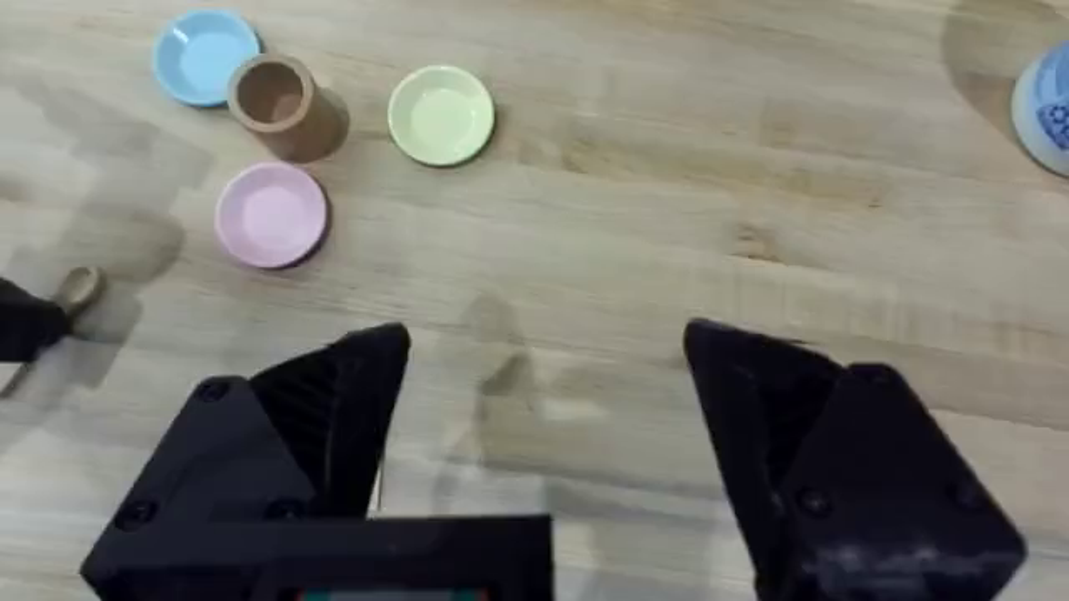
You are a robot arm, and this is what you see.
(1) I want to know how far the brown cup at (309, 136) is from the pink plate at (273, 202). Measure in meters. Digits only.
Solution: 0.060
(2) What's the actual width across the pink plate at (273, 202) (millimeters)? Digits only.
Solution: 80
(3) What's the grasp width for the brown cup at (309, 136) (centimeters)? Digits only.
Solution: 5.3
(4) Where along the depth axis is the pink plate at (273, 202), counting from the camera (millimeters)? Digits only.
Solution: 452
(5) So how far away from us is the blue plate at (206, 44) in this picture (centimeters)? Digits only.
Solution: 47.1
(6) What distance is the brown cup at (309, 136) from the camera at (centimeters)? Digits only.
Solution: 43.2
